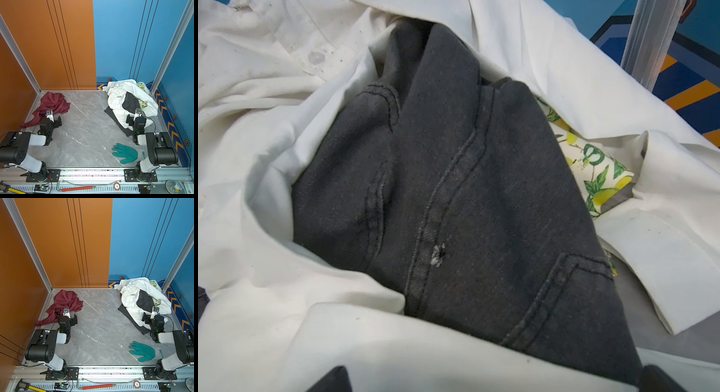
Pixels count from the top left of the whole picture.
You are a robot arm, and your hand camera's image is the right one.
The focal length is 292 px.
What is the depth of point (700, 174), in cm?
20.8
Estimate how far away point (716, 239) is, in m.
0.214
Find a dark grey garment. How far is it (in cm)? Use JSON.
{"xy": [447, 209], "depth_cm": 12.4}
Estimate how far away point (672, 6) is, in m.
0.369
